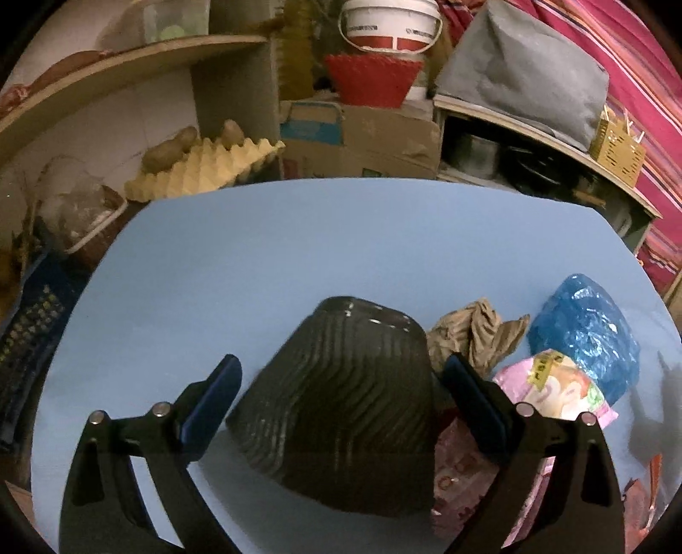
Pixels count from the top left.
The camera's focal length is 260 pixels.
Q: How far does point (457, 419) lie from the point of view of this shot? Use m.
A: About 0.084m.
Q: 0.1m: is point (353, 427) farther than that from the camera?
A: no
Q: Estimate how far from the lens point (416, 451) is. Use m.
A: The camera is 0.071m from point (416, 451).
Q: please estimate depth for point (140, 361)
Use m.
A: That's 0.128m.
